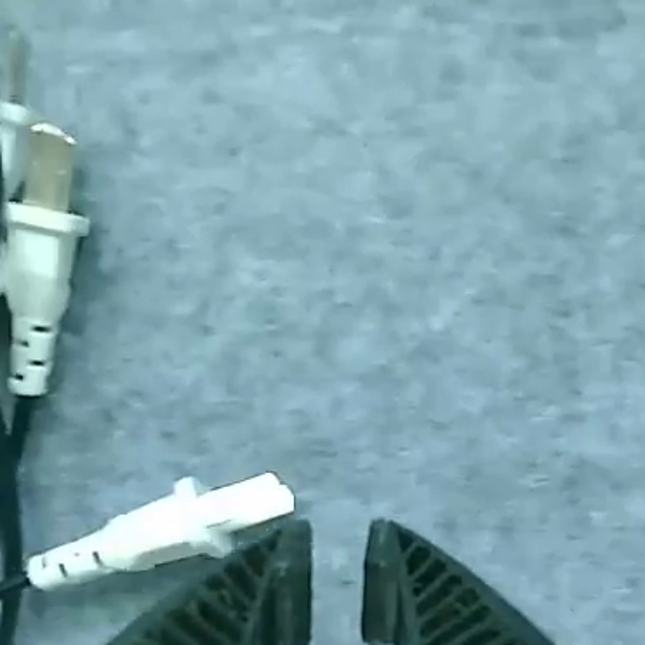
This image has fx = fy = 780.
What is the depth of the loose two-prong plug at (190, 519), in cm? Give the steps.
Real span ~ 5.2 cm
Edge pixels: (63, 544), (292, 500)
Apparent span = sqrt((292 - 63)**2 + (544 - 500)**2) = 233 px
Depth = focal length * real span / apparent span = 780 * 5.2 / 233 = 17.4 cm
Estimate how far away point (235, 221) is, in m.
0.170
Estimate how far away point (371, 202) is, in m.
0.170
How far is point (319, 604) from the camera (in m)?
0.176
